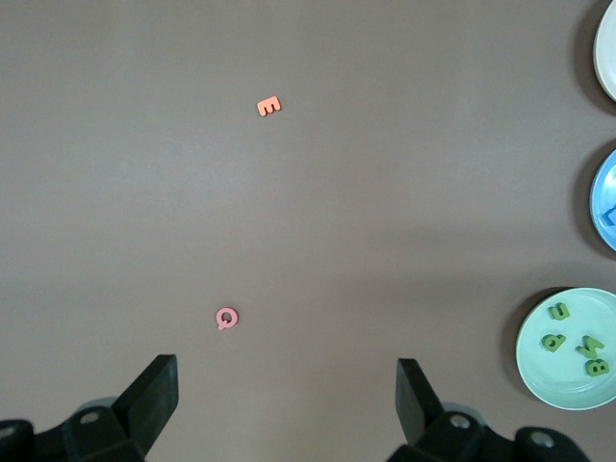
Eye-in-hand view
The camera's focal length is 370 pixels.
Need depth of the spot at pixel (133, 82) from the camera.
56.1 centimetres.
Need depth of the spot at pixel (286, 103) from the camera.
56.3 centimetres.
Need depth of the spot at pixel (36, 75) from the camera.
56.1 centimetres.
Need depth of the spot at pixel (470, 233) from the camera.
58.5 centimetres.
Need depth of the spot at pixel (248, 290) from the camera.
59.6 centimetres.
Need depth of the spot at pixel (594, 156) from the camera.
57.1 centimetres.
